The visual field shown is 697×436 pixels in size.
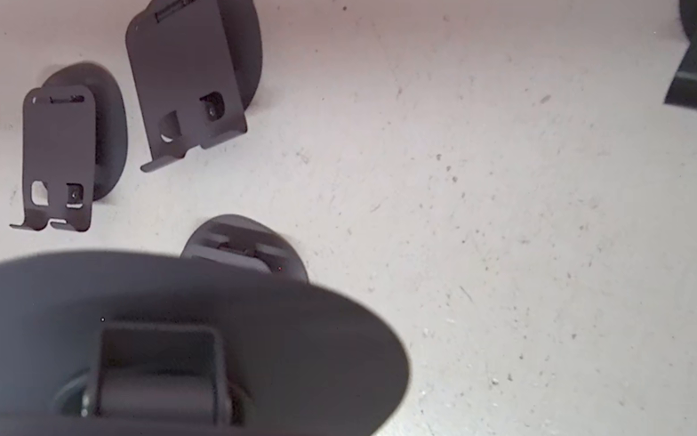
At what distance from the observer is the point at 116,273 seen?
0.086 meters

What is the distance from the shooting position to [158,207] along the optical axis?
13.65 inches

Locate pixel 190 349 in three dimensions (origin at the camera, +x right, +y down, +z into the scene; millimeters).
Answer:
(-25, 19, 90)

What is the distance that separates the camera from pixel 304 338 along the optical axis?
3.97 inches

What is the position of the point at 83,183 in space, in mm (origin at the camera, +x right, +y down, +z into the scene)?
(-160, -21, 339)

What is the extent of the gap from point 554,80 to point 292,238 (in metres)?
0.129

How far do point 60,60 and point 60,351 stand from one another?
33.3cm

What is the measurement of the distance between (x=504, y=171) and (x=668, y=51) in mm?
65

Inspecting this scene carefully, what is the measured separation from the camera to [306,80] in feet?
1.039

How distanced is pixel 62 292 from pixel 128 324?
1.2 centimetres

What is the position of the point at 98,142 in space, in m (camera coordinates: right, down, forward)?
(-0.152, -0.044, 0.344)

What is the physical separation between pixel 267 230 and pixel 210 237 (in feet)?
0.113

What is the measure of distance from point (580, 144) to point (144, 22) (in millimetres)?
217

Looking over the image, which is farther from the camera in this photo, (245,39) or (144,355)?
(245,39)

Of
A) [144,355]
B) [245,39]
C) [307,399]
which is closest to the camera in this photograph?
[144,355]

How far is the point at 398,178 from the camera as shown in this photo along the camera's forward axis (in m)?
0.304

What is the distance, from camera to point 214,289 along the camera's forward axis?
3.60 inches

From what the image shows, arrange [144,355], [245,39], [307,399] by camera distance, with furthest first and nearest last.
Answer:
[245,39] > [307,399] > [144,355]

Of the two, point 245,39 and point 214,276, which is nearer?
point 214,276

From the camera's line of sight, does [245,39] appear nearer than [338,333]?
No

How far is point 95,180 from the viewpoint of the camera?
13.33 inches

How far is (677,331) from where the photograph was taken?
27.6 centimetres

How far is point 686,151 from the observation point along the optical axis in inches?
10.78
